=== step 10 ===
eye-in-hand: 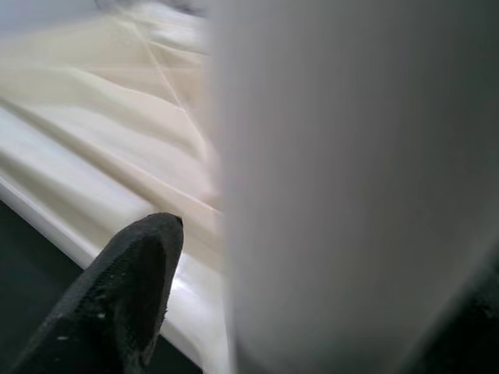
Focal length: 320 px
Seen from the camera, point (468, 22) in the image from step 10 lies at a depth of 10.0cm.
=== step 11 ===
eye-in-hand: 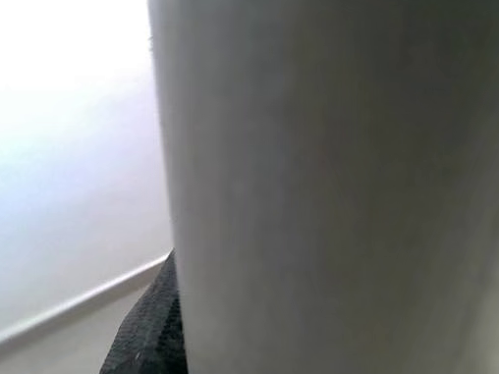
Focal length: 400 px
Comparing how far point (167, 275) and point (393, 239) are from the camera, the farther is point (167, 275).
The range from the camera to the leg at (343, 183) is 5.2cm.
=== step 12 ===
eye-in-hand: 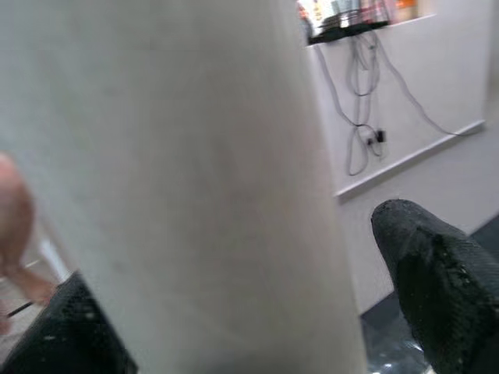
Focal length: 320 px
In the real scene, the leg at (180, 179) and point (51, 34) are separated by 4.3cm, point to point.
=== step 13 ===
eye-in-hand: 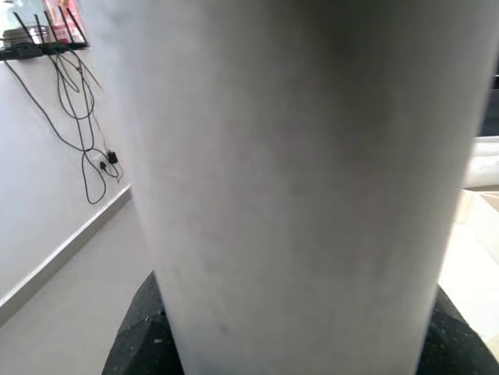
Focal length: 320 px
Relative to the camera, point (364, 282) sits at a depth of 6.0cm.
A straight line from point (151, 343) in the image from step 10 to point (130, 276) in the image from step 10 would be 2.0cm long.
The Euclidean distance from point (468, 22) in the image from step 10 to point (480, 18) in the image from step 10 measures 0.3cm.
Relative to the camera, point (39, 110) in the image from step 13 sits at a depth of 111.1cm.
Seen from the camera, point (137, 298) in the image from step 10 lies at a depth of 6.7cm.
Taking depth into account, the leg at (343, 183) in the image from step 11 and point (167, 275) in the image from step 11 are 4.1cm apart.
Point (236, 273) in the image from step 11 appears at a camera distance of 5.7cm.
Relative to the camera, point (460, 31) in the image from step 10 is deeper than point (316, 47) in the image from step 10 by 2.8cm.
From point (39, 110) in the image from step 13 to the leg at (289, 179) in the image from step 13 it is 132.9cm.
